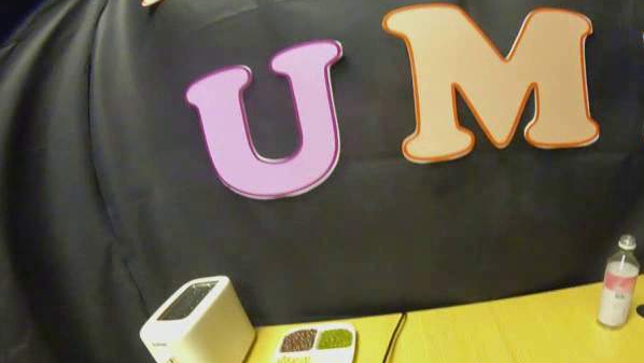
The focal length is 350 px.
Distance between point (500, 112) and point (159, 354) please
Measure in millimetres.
700 mm.
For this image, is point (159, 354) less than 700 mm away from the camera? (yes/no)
Yes.
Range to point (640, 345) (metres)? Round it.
0.30 m.
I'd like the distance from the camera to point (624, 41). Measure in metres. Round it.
0.40 m.
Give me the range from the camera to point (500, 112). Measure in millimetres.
485 mm.
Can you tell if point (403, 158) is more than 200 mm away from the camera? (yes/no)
Yes.
